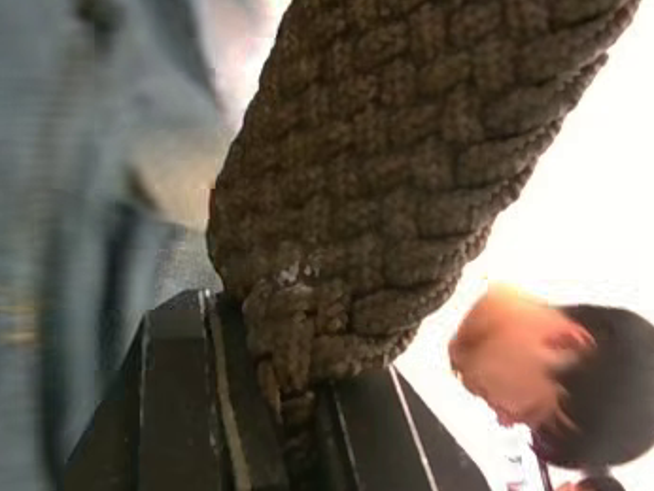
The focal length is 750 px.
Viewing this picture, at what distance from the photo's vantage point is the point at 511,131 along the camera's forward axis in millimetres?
65

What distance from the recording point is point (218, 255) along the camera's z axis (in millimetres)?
80

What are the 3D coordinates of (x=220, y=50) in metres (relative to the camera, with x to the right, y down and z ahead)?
(-0.052, -0.094, 0.358)

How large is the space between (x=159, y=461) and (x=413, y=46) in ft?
0.14

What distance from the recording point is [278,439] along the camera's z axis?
0.215 feet

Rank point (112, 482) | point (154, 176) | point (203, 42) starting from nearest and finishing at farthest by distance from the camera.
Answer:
point (112, 482) → point (154, 176) → point (203, 42)

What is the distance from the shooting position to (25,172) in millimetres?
205

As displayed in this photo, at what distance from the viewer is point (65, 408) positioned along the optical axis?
19.8cm

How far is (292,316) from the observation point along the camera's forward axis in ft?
0.23

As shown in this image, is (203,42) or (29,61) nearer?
(29,61)

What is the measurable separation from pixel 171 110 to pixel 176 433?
24.7 cm

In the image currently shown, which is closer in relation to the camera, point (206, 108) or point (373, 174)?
point (373, 174)

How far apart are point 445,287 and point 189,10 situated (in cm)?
29.6

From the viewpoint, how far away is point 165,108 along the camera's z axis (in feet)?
0.95

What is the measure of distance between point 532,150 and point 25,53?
0.19m

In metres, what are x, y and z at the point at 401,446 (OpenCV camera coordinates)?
(0.006, 0.017, 0.065)

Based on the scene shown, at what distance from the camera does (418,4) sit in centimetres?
6.8

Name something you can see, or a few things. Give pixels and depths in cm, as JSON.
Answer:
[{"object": "braid", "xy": [443, 72], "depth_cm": 6.6}]
